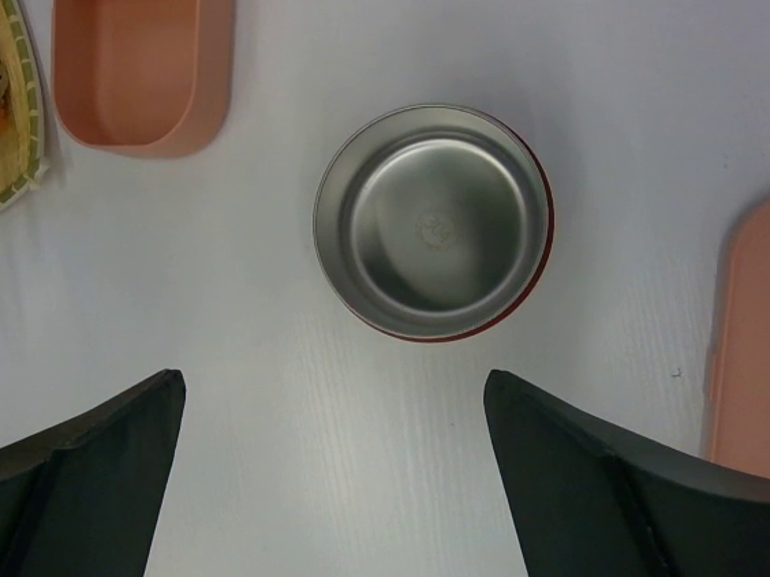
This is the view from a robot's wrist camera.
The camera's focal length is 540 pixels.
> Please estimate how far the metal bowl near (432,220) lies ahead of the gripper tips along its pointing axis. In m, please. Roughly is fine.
0.15 metres.
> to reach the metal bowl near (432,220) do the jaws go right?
Yep.
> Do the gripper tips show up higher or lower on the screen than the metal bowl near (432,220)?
Lower.
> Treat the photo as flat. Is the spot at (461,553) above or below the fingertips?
Below.
